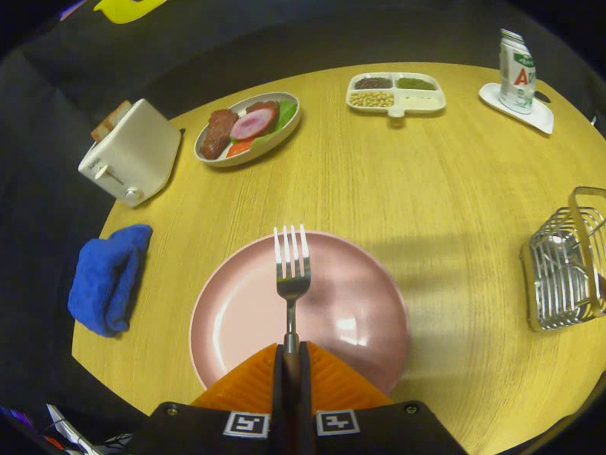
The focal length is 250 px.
Can you measure the pink plate located at (349, 307) to point (235, 408) (cm)? No need to be exact.
~15 cm

Can you measure point (202, 283) to the blue cloth located at (109, 278) (cm)? No need to be exact.
~14 cm

Can you measure the white toaster located at (131, 154) to the wooden table located at (456, 192) (cm)? No need to be exact.
~47 cm

